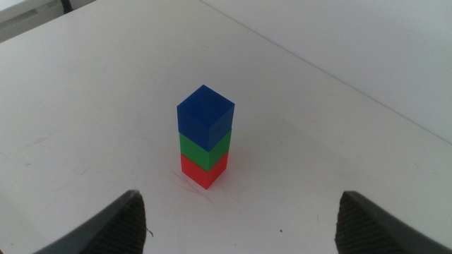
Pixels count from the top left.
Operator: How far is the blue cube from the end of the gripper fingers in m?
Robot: 0.25 meters
